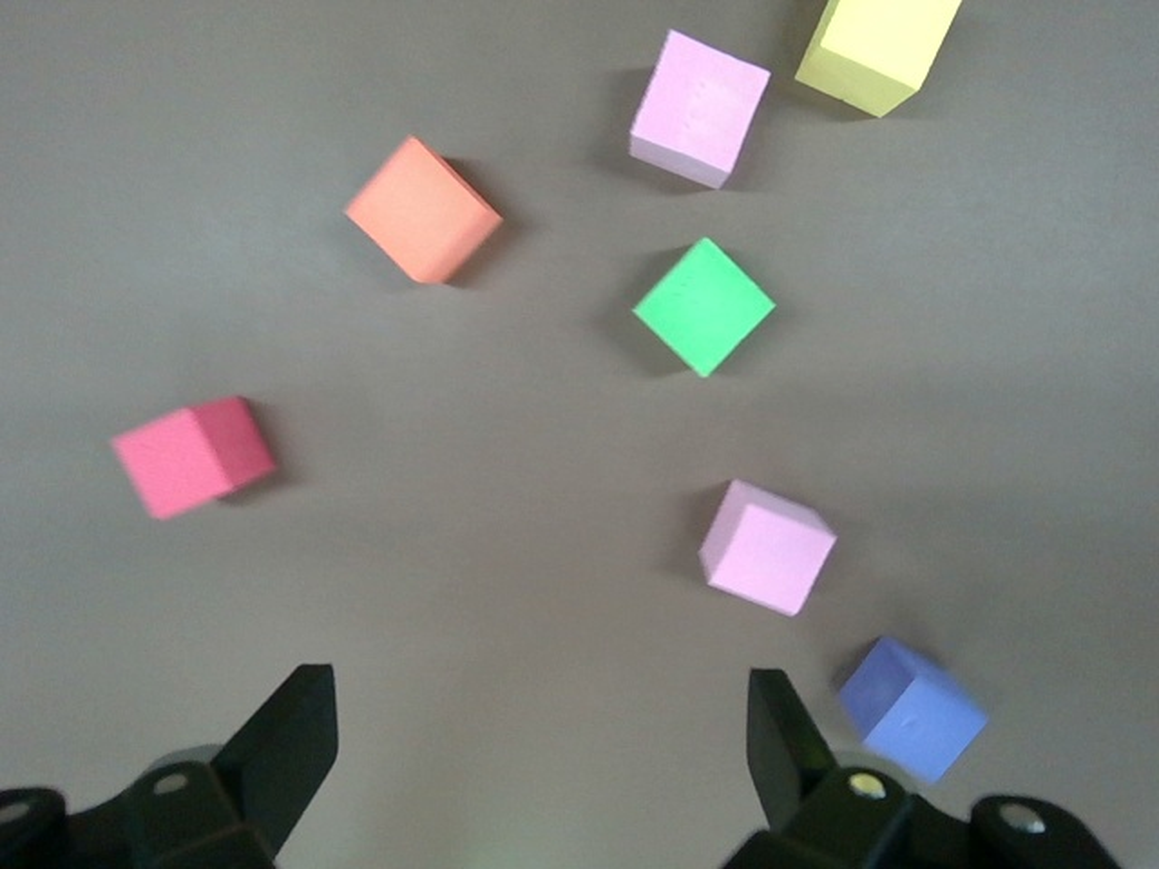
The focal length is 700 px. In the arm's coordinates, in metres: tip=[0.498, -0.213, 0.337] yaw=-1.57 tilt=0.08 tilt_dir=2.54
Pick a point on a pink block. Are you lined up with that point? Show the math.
Pink block: at (770, 549)
Where the gripper would land: (594, 452)
Gap right in the image ~ 0.115 m
Gap up in the image ~ -0.056 m
Image right, in the arm's axes = (cos(yaw), sin(yaw)) = (cos(-1.57), sin(-1.57)) = (0.001, -1.000)
Image up, in the arm's axes = (-sin(yaw), cos(yaw)) = (1.000, 0.001)
Move = gap right * image right + gap up * image up = 0.115 * (0.001, -1.000) + (-0.056) * (1.000, 0.001) = (-0.056, -0.115) m
Target = tip + move = (0.498, -0.213) + (-0.056, -0.115) = (0.442, -0.328) m
Distance to move = sqrt((-0.056)**2 + (-0.115)**2) = 0.128 m
Lined up (within 0.02 m)? 0.128 >= 0.02, so no
